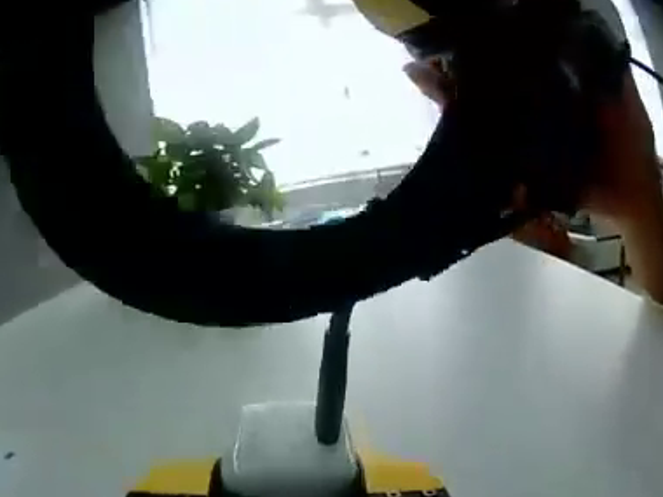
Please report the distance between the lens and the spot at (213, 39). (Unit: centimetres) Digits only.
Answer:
190.8
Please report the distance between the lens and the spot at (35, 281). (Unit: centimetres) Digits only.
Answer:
194.3
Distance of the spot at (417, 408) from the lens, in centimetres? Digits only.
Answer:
20.9
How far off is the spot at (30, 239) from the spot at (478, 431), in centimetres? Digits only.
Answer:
272.8
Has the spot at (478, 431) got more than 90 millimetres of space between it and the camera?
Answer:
Yes
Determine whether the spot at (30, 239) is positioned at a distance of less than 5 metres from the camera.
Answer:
Yes
